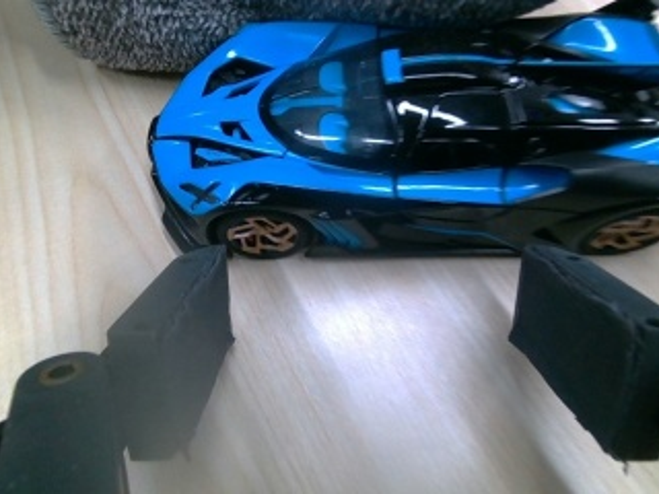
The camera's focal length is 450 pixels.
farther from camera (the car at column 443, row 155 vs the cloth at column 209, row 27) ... cloth
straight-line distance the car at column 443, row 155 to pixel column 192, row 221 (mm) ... 56
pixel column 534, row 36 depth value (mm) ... 102
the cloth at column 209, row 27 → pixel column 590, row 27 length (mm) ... 102
